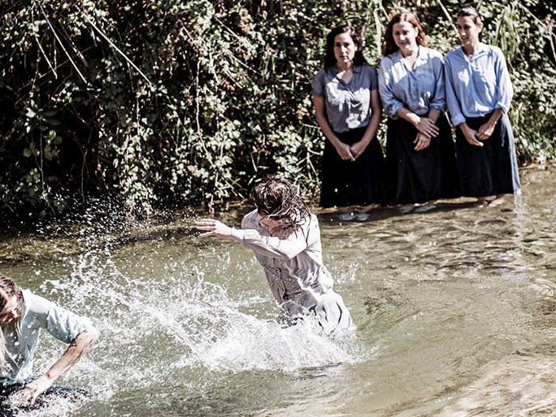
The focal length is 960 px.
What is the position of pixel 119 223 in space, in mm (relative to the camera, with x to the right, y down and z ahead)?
(-1645, 151, 9948)

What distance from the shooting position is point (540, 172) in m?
11.4

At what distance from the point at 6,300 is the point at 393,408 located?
203cm

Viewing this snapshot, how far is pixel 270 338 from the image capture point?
590cm

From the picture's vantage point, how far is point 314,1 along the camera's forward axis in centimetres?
1018

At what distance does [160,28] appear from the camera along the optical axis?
969 cm

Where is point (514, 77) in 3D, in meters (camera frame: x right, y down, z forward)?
(2.71, -1.50, 11.06)

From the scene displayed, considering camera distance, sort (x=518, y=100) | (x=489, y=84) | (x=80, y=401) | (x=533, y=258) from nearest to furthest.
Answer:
(x=80, y=401), (x=533, y=258), (x=489, y=84), (x=518, y=100)

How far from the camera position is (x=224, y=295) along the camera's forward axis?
24.3ft

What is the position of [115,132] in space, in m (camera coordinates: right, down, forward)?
(-1.72, -0.81, 10.17)

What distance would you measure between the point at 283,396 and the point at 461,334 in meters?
1.45

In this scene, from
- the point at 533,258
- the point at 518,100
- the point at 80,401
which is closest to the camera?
the point at 80,401

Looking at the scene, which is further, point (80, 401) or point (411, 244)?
point (411, 244)

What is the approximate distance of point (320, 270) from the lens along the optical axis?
5.84m

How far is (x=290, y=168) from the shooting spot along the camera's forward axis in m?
10.6

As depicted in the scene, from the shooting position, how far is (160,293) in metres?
7.53

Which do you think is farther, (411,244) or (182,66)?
(182,66)

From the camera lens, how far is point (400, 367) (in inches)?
222

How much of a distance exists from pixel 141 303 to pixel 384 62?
3.69 m

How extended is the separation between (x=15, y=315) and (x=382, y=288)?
337 centimetres

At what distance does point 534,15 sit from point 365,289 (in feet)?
19.6

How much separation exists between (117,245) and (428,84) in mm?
3406
